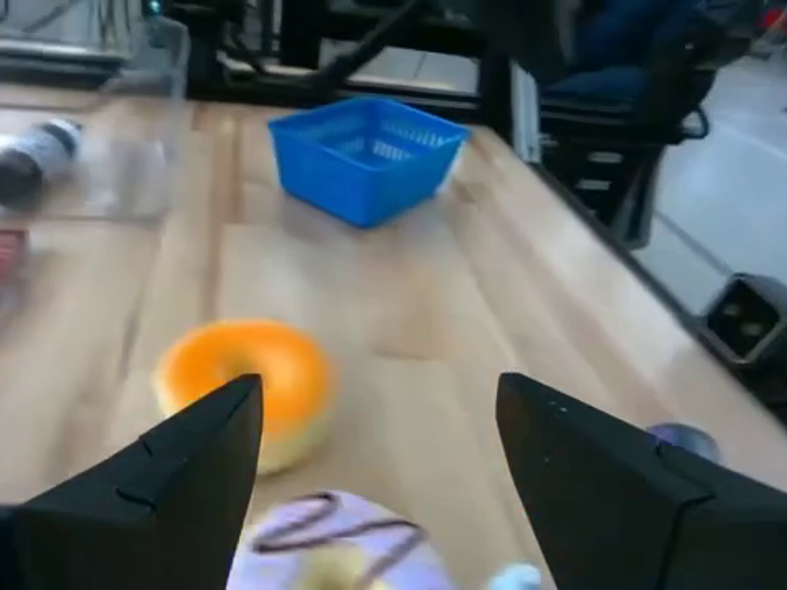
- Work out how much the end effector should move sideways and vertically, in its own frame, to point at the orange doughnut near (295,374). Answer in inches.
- Left: 1.1 inches, down: 2.4 inches.
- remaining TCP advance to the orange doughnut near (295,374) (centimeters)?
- About 12.2 centimeters.
